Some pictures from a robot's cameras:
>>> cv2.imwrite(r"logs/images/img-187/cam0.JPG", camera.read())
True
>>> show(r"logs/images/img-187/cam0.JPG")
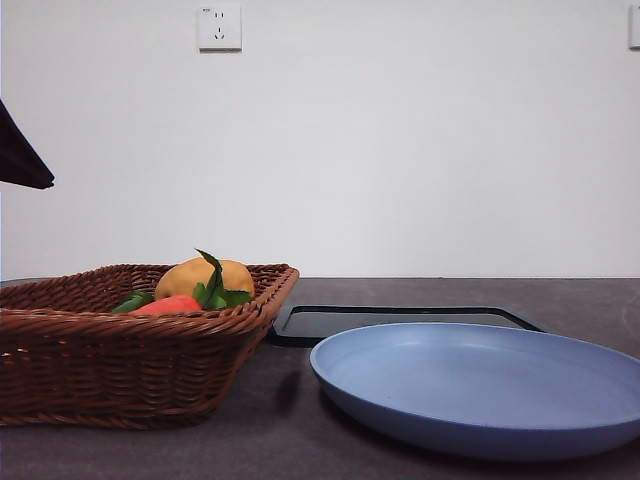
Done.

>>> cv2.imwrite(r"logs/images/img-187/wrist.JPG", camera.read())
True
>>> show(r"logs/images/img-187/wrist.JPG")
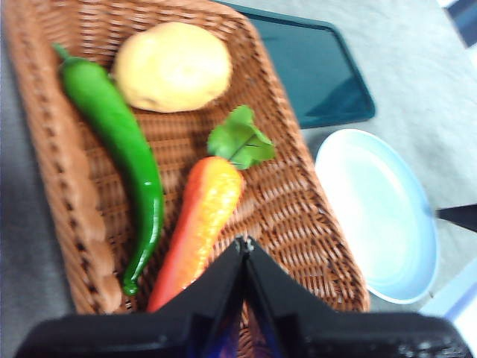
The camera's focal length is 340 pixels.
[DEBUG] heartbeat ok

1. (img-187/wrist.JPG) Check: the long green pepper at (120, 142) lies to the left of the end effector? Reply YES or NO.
YES
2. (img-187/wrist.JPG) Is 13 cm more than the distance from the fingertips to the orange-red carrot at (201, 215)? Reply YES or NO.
YES
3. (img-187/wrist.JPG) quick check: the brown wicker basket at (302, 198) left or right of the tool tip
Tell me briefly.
I'd say right.
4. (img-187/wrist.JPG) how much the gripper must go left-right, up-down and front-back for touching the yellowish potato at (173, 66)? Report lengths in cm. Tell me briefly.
It needs 4.9 cm to the left, 6.2 cm up and 13.4 cm forward.
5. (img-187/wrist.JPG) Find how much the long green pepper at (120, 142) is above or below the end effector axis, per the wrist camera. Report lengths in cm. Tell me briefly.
The long green pepper at (120, 142) is 1.6 cm up.
